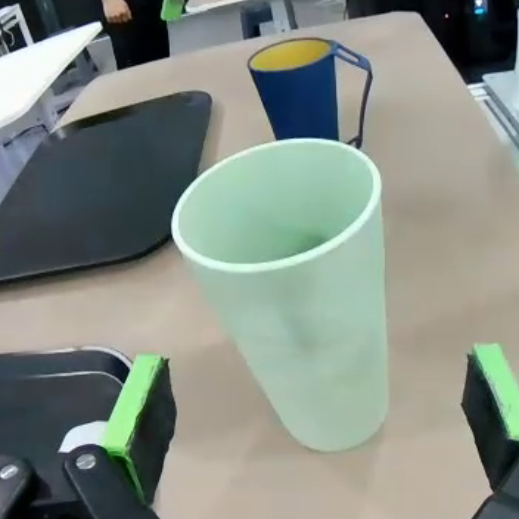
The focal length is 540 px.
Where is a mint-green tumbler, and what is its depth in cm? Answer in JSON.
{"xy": [279, 227], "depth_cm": 26.5}
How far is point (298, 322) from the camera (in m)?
0.204
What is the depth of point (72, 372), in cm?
36.3
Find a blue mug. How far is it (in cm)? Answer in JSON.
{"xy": [295, 70], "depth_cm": 43.6}
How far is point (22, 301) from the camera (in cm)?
44.3
